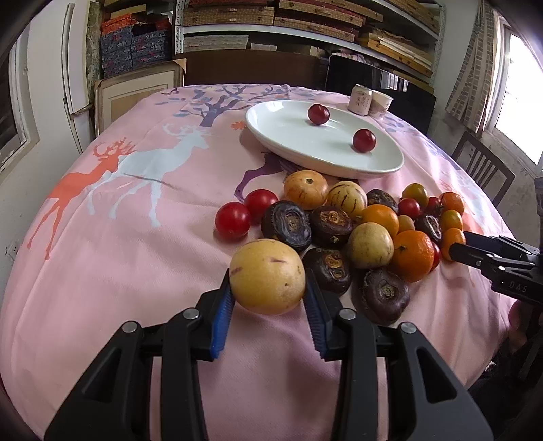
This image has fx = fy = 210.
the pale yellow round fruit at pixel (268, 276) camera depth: 0.092 metres
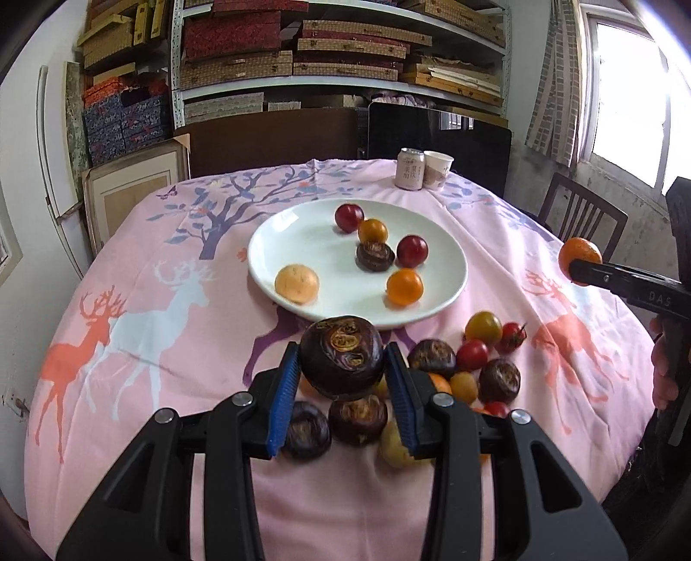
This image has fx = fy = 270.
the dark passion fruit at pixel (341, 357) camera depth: 0.106 metres
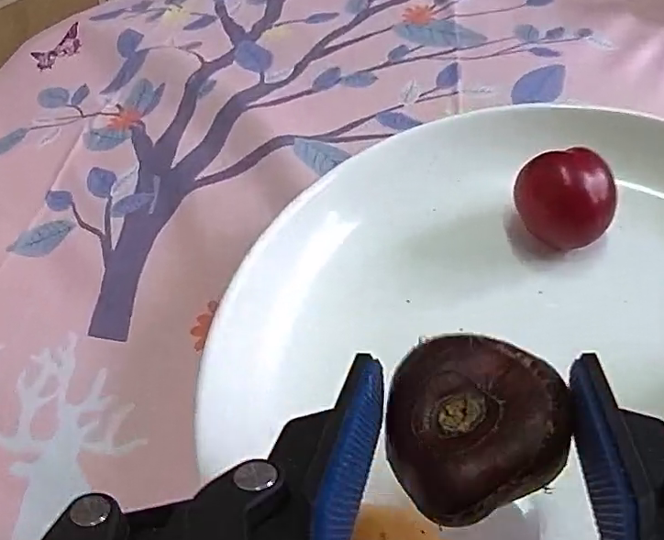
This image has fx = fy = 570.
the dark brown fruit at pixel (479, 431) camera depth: 0.105 metres
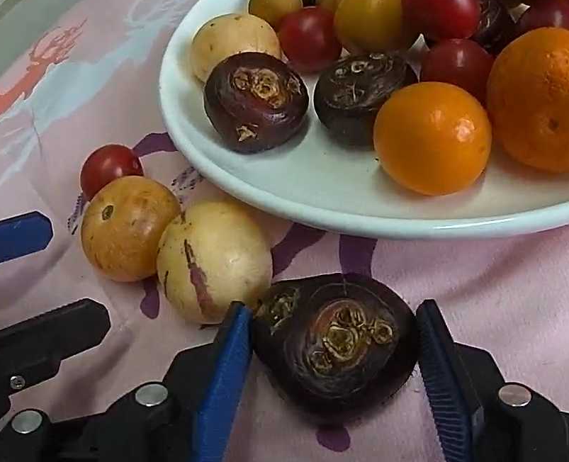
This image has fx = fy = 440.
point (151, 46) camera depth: 0.274 metres
